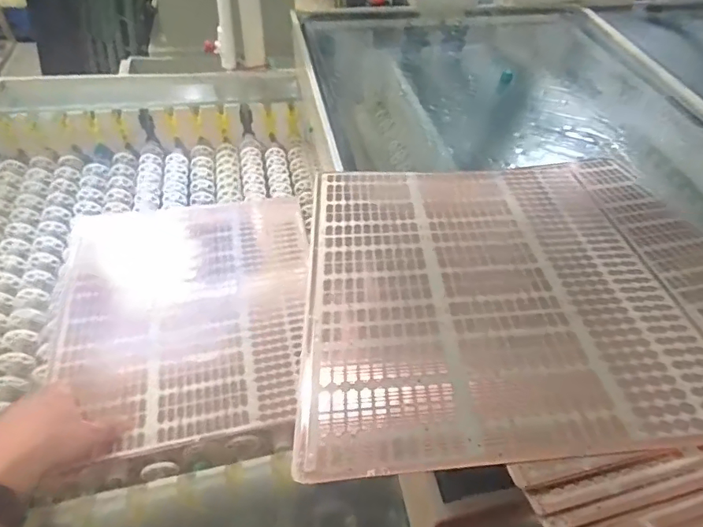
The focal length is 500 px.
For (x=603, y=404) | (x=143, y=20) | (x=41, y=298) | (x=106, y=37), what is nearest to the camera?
(x=603, y=404)

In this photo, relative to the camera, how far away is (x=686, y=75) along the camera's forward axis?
0.88 metres

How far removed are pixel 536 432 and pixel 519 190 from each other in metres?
0.34

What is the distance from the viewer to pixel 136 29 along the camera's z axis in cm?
199.1

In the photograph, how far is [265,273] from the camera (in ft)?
2.44

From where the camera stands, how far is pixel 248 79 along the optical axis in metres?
1.03

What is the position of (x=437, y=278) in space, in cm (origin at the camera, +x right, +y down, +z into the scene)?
(8.4, 1.4, 47.3)

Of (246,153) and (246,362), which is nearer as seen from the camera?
(246,362)

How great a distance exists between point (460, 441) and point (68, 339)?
0.55 metres

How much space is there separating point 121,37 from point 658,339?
7.122ft

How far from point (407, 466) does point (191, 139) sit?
2.735ft

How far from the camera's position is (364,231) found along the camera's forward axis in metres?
0.54

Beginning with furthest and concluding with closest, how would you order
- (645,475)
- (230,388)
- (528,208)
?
(230,388) > (528,208) > (645,475)

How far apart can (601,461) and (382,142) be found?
0.65 metres

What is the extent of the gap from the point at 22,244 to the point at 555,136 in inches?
31.75

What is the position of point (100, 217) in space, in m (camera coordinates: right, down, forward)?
(-0.399, -0.074, 0.847)

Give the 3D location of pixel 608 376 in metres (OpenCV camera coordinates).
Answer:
(0.200, 0.088, 0.370)

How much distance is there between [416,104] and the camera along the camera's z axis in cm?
81.0

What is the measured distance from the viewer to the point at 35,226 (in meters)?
0.83

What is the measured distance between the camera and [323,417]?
360 mm

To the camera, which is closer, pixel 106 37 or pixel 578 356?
pixel 578 356

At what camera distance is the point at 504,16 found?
40.14 inches
